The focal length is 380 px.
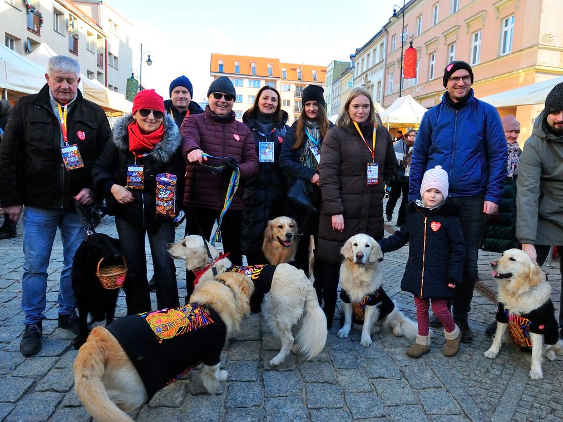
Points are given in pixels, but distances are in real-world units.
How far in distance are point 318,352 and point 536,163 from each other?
7.55ft

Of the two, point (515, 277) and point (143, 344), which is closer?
point (143, 344)

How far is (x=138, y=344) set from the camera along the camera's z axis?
2.11 meters

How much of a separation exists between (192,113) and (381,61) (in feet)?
115

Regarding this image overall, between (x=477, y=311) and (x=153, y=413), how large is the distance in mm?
3345

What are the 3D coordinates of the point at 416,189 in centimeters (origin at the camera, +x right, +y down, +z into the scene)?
(125, -20, 349)

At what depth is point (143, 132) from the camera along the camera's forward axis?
3163 millimetres

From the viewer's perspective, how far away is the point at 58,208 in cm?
315

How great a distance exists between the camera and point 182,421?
2.33 metres

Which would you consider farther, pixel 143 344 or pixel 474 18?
pixel 474 18

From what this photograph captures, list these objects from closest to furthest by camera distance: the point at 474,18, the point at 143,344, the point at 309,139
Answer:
the point at 143,344
the point at 309,139
the point at 474,18

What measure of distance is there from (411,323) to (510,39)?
19244 millimetres

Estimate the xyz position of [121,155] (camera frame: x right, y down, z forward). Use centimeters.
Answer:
(-131, -45, 317)

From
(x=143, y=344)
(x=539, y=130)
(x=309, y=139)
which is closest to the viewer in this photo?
(x=143, y=344)

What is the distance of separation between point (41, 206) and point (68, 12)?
2705 centimetres

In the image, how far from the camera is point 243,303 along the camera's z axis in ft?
8.89

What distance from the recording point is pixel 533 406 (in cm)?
245

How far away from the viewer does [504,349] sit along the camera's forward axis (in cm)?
322

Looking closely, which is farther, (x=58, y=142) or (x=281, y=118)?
(x=281, y=118)

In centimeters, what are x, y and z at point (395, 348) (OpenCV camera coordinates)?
(99, 120, 329)

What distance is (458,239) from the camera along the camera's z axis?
301 centimetres

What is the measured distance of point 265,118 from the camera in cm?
436

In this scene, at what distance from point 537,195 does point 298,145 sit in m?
2.21
